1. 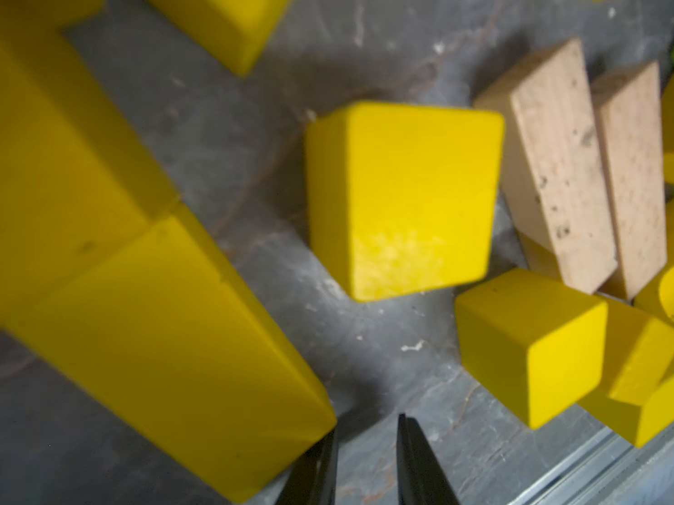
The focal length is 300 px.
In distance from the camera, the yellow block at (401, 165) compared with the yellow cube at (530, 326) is closer.
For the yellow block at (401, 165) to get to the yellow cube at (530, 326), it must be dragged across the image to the right.
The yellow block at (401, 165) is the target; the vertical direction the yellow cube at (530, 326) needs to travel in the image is up.
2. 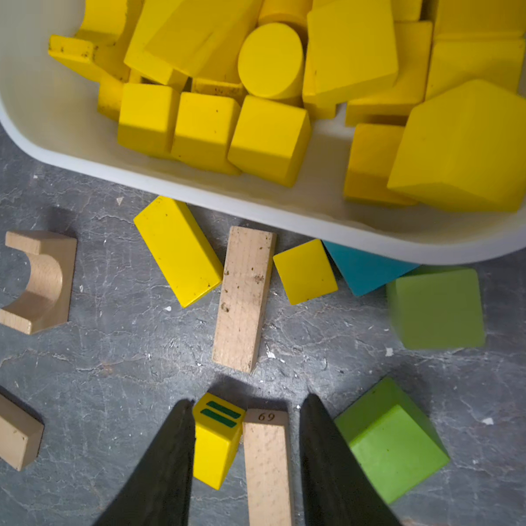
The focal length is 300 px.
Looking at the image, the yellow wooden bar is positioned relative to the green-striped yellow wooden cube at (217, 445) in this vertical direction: up.
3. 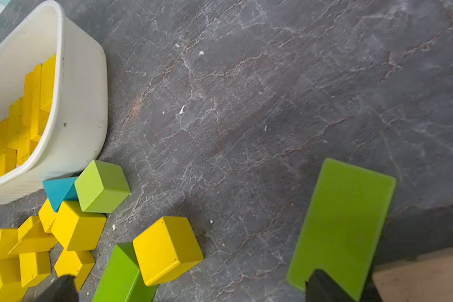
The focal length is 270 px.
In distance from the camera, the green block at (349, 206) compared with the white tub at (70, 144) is closer.
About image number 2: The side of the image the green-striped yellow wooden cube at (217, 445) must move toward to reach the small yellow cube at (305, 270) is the right.
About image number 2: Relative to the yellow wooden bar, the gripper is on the right.
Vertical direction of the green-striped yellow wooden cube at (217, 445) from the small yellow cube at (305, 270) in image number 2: down
